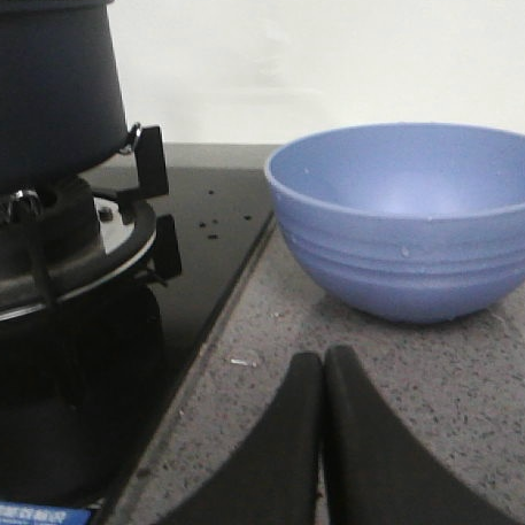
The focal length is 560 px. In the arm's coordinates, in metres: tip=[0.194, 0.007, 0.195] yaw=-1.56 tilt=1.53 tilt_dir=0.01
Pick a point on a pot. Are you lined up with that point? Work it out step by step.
Pot: pixel (39, 114)
Going straight down, the gripper lands: below the image
Error right in the image ≈ -0.132 m
Error up in the image ≈ 0.175 m
Image right, in the arm's axes = (cos(yaw), sin(yaw)) = (cos(-1.56), sin(-1.56)) = (0.011, -1.000)
Image up, in the arm's axes = (-sin(yaw), cos(yaw)) = (1.000, 0.011)
Move = error right × image right + error up × image up = -0.132 × (0.011, -1.000) + 0.175 × (1.000, 0.011) = (0.174, 0.134) m
Target = tip + move = (0.194, 0.007) + (0.174, 0.134) = (0.368, 0.141) m
Distance to move = √(0.174² + 0.134²) = 0.220 m
Lined up (within 0.02 m)? 0.220 ≥ 0.02, so no
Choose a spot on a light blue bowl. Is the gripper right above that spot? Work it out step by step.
Light blue bowl: pixel (419, 221)
Going straight down, the gripper lands: below the image
Error right in the image ≈ 0.036 m
Error up in the image ≈ 0.101 m
Image right, in the arm's axes = (cos(yaw), sin(yaw)) = (cos(-1.56), sin(-1.56)) = (0.011, -1.000)
Image up, in the arm's axes = (-sin(yaw), cos(yaw)) = (1.000, 0.011)
Move = error right × image right + error up × image up = 0.036 × (0.011, -1.000) + 0.101 × (1.000, 0.011) = (0.101, -0.035) m
Target = tip + move = (0.194, 0.007) + (0.101, -0.035) = (0.295, -0.028) m
Distance to move = √(0.101² + (-0.035)²) = 0.107 m
Lined up (within 0.02 m)? 0.107 ≥ 0.02, so no
